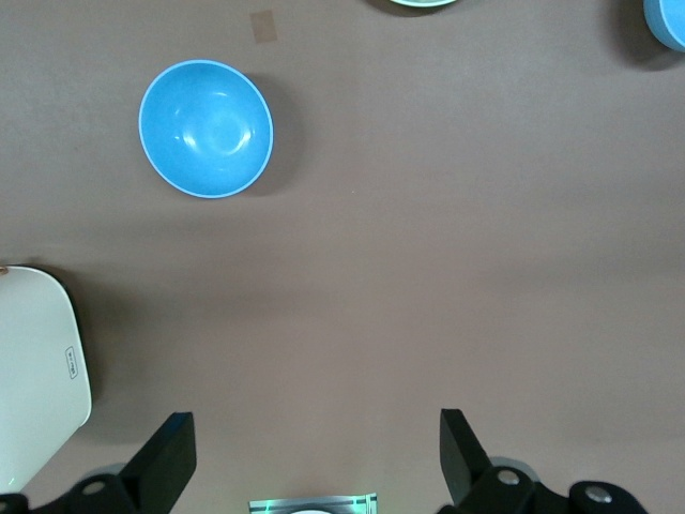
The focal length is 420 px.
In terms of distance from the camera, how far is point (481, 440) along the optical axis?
60.8 centimetres

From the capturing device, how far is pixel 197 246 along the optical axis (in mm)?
507

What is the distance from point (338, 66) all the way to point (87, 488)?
0.45m

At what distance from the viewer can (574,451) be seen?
0.62 meters

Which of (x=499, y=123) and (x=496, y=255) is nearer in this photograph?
(x=499, y=123)

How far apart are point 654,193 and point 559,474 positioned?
435mm

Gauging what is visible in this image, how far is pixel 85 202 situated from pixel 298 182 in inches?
9.96

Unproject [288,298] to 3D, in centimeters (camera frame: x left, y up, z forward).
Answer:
(7.3, -4.7, 53.0)

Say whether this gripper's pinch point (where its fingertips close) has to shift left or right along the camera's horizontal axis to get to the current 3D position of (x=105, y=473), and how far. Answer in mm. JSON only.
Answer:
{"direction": "left", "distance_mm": 52}

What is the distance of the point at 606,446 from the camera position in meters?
0.62

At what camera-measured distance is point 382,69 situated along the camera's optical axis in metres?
0.46

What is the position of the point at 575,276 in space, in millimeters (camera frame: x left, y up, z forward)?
(-299, -20, 537)

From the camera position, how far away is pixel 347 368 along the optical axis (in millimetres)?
564

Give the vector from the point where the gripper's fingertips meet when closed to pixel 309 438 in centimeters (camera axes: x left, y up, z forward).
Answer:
(4.1, -19.2, 43.1)

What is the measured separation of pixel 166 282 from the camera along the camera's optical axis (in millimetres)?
518

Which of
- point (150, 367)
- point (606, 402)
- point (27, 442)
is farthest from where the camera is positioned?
point (606, 402)

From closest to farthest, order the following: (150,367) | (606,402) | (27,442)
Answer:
(27,442), (150,367), (606,402)

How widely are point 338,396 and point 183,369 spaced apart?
0.21 m

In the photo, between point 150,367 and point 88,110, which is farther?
point 150,367

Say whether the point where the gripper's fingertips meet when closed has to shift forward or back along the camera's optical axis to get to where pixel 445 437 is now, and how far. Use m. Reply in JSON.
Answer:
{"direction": "back", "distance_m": 0.025}

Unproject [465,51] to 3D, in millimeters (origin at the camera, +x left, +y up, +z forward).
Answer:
(-131, 231, 454)

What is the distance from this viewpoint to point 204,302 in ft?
1.73

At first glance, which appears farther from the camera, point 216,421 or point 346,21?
point 216,421

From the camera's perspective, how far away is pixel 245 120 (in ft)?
1.48

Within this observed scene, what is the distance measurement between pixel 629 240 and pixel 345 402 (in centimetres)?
43.0

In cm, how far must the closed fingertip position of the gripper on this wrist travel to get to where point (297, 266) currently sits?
36.2

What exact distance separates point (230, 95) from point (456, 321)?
1.270 ft
